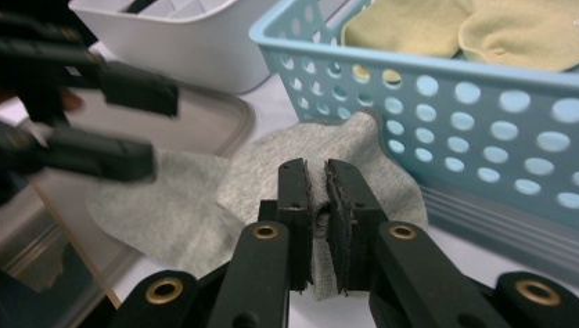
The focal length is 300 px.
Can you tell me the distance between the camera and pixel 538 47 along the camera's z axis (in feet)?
0.639

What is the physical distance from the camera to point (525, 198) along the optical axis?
136 mm

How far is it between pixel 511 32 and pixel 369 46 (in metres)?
0.096

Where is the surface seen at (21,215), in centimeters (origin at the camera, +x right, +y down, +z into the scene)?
(-23.6, 4.5, 26.2)

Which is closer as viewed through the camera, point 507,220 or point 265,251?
point 265,251

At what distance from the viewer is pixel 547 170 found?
0.117m

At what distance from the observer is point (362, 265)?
7.3 cm

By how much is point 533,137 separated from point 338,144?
71 mm

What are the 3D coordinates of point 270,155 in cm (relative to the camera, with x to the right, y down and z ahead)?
(-0.9, -0.4, 14.3)

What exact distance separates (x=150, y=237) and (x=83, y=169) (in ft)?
0.266

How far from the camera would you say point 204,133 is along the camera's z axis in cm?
25.8

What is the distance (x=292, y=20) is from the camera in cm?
18.2

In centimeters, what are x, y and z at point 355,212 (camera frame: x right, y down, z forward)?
(1.6, 1.2, 7.2)

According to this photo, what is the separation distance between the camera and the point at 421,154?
0.157 metres

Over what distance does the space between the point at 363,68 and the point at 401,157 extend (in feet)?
0.186

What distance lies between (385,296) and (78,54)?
174 mm

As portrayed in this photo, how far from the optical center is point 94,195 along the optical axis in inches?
8.53

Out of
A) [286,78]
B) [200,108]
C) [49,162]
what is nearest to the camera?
[49,162]

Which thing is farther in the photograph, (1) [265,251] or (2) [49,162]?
(2) [49,162]

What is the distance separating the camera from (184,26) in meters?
0.227

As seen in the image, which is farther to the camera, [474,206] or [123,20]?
[123,20]

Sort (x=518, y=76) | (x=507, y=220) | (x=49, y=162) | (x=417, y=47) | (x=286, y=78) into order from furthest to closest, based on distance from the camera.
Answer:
(x=417, y=47), (x=286, y=78), (x=507, y=220), (x=49, y=162), (x=518, y=76)

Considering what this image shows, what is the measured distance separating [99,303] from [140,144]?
0.402 feet
